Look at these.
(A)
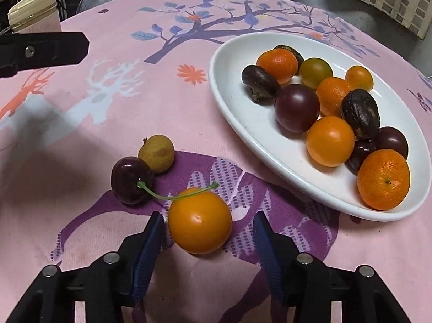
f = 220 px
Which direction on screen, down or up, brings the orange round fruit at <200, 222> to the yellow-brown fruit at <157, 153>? Up.
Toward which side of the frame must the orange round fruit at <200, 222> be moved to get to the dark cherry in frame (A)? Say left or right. Left.
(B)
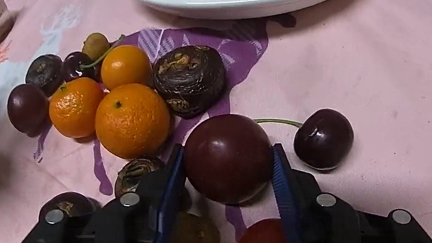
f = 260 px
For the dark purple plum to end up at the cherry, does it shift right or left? Right.
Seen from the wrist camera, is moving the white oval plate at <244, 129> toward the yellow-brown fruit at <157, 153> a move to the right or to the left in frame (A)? Left.
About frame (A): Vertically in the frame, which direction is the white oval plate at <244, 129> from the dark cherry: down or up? Up.
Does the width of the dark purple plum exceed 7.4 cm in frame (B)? No.
